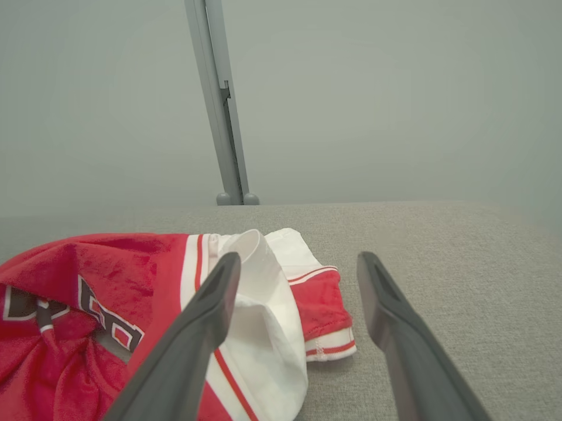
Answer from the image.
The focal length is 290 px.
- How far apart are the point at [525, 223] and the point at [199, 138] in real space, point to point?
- 25.9 inches.
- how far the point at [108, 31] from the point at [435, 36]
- 25.7 inches.
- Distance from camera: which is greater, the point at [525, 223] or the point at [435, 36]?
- The point at [435, 36].
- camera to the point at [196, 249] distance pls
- 8.2 inches.
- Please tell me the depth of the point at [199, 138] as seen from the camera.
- 28.4 inches.
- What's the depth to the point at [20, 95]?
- 27.4 inches.
